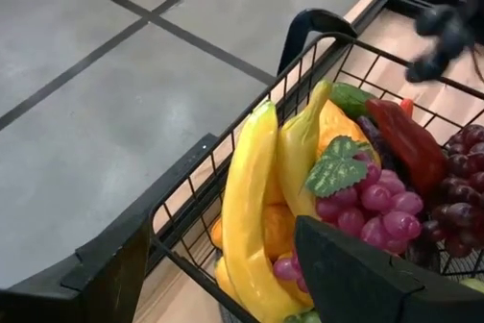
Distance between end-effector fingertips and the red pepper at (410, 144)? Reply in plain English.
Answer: Distance from the claw tips to the red pepper at (410, 144) is estimated at 228 mm.
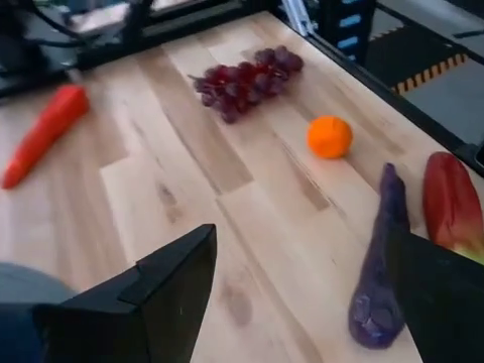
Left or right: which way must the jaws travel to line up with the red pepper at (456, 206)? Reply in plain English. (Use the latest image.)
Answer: Compared with the jaws, the red pepper at (456, 206) is off to the right.
